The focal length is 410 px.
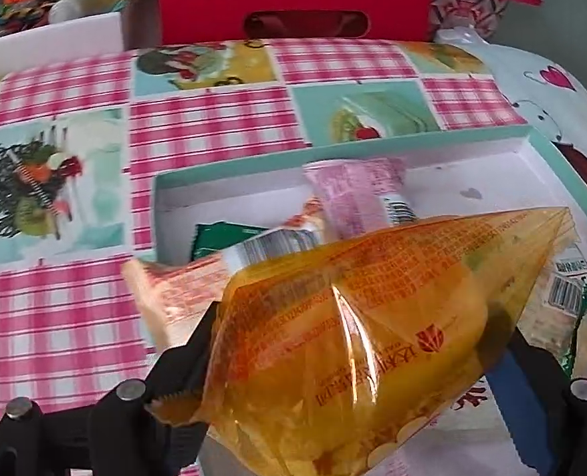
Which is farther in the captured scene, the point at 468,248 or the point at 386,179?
the point at 386,179

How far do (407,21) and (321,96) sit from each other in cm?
24.2

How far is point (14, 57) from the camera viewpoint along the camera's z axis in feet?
0.972

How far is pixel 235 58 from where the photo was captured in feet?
1.060

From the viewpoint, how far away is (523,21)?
2.565ft

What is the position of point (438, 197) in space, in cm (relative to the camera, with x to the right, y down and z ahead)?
(10.0, -2.8, 27.1)

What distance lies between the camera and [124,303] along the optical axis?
21.4cm

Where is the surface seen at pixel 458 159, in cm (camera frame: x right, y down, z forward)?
(12.5, -6.0, 29.1)

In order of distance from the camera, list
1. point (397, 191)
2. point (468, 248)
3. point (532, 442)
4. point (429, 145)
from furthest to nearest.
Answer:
point (429, 145) > point (397, 191) > point (468, 248) > point (532, 442)

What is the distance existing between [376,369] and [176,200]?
0.626 ft

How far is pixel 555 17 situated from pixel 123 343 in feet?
3.733

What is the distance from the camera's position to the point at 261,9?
1.303ft

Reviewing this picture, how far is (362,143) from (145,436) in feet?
0.727

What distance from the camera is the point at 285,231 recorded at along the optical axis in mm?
169

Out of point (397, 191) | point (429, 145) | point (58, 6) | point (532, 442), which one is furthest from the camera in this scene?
point (58, 6)

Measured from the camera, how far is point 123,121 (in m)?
0.276

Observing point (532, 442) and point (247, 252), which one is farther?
point (247, 252)

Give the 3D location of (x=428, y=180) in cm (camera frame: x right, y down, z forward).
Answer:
(9.5, -4.0, 27.9)

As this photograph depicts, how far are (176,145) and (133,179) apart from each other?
4.0 centimetres

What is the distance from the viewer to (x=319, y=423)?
80 millimetres

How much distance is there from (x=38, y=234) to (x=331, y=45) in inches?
11.64

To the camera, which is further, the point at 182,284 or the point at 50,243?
the point at 50,243

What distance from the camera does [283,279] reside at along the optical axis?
0.318ft
